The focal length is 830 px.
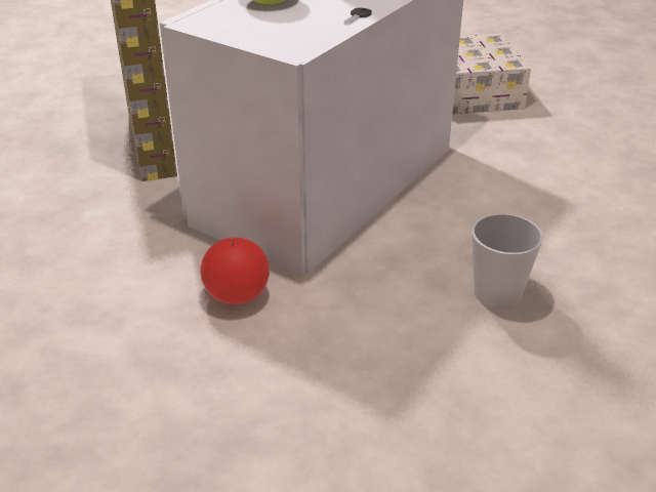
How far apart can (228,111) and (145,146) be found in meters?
0.269

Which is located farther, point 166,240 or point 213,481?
point 166,240

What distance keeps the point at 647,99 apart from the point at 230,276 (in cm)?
88.9

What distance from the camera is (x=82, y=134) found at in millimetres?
1363

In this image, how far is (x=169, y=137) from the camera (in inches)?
47.89

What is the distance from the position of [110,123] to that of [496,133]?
646 millimetres

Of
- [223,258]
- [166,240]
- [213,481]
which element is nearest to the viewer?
[213,481]

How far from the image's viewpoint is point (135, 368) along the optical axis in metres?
0.929

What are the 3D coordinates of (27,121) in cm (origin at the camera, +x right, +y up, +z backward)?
(-50.9, 21.1, -140.0)

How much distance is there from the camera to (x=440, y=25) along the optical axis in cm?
114.2

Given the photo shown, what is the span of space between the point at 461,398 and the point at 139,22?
2.117ft

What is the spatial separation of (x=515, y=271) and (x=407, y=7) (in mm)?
360

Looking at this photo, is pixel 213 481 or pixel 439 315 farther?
pixel 439 315

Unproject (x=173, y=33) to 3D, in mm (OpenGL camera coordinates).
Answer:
(-182, 251, -976)

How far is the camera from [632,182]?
1242mm

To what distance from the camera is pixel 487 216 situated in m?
1.006

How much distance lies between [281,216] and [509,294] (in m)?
0.294

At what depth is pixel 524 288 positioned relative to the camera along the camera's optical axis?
1.005 metres

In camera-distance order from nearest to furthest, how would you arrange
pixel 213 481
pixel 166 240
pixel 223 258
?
pixel 213 481 → pixel 223 258 → pixel 166 240

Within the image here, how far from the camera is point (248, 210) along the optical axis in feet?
3.476

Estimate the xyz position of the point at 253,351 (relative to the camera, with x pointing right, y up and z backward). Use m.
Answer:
(-0.085, -0.121, -0.952)

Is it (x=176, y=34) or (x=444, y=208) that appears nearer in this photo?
(x=176, y=34)

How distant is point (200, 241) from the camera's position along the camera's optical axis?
3.686 feet
